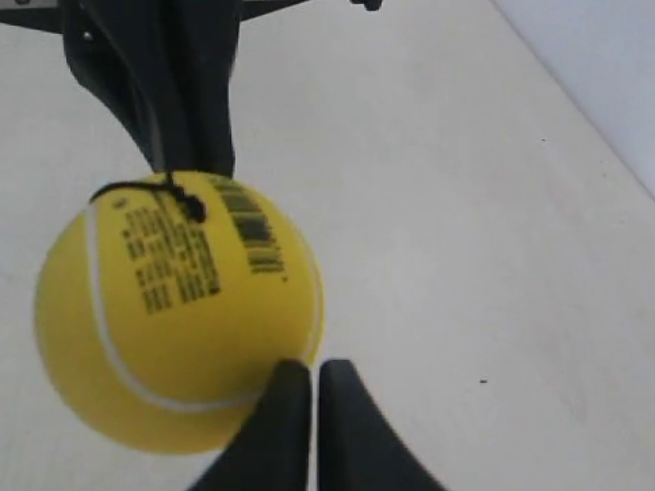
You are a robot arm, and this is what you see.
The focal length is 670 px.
What depth does the camera see the ball at pixel (180, 311) at (centimetres)? A rough figure will do. Just the number.
Answer: 11
Is it the case that point (536, 54) is closer to the camera than point (628, 459)? Write 1 for yes and 0 for no.
Answer: 0
how far between point (343, 373) and the ball at pixel (180, 311)
[centimetres] A rough figure will do. Just the number.
Answer: 3
Depth estimate for point (343, 373), please. [centimetres] A rough figure will do. Just the number.
Answer: 11
Which of point (329, 478) or point (652, 332) is the shorter distance from the camera?
Answer: point (329, 478)
What's the depth of point (232, 279) in this frame (centimetres)? A rough figure will do. Just the number.
Answer: 11
How far is point (459, 292) from me, looking through this camera (centimetres)? A rough figure will do. Just the number.
Answer: 32
How far are point (628, 459) and point (536, 54) from each other (centimetres)? A rough figure will do. Just the number.
Answer: 34
